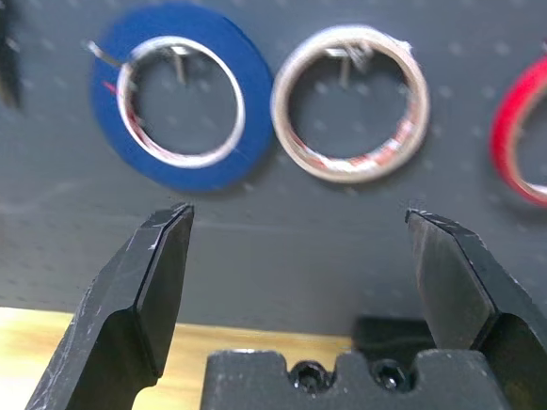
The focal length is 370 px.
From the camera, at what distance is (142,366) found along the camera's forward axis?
0.295 ft

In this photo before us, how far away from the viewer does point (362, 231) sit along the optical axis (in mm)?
283

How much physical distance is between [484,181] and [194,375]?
28.0cm

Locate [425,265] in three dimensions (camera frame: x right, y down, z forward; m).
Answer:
(0.045, 0.018, 0.112)

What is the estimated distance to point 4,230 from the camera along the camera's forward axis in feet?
1.080

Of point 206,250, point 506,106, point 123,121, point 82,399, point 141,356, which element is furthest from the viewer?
point 206,250

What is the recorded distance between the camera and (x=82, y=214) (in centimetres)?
30.8

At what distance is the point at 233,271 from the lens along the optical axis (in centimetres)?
32.2

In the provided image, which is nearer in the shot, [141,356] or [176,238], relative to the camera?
[141,356]

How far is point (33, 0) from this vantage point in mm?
221

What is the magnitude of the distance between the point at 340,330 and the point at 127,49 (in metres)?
0.286

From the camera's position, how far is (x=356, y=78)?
21.9cm

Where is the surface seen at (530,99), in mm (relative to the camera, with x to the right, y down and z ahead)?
(127, -52, 183)

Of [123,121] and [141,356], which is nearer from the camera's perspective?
[141,356]

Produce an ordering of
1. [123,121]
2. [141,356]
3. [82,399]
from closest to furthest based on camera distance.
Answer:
[82,399] → [141,356] → [123,121]

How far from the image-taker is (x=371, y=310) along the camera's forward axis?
327 millimetres

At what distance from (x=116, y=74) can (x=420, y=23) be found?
180 millimetres

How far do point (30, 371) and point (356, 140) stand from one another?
34.5 cm

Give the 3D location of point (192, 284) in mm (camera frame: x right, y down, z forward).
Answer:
(-73, 72, 337)

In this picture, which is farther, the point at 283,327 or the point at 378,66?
the point at 283,327

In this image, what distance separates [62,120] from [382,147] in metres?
0.223

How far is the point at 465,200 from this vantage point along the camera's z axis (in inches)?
10.18

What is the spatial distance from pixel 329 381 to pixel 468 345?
4.5cm
